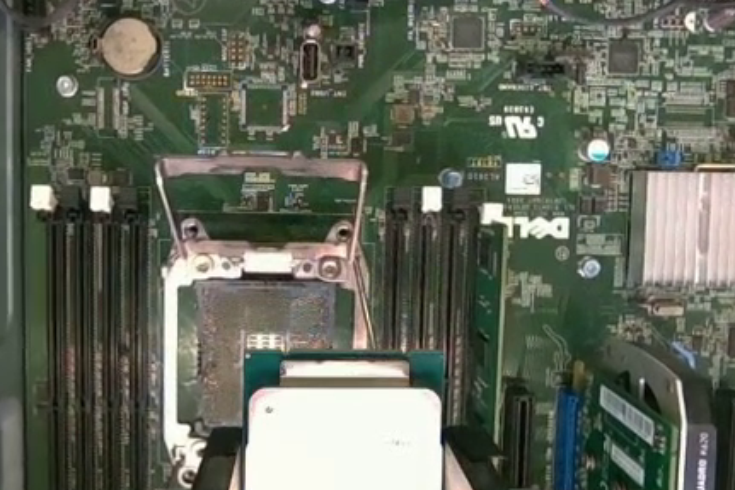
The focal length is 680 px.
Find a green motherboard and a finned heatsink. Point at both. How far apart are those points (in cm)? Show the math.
Green motherboard: at (502, 123), depth ≈ 25.3 cm
Finned heatsink: at (700, 222), depth ≈ 24.6 cm
Gap across the image ≈ 8.0 cm
Depth gap = 25.3 - 24.6 = 0.7 cm
Distance = √(gap across the image² + depth gap²) = √(8.0² + 0.7²) = 8.0 cm
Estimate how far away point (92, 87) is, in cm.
25.1
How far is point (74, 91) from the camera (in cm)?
25.0
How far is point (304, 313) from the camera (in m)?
0.252
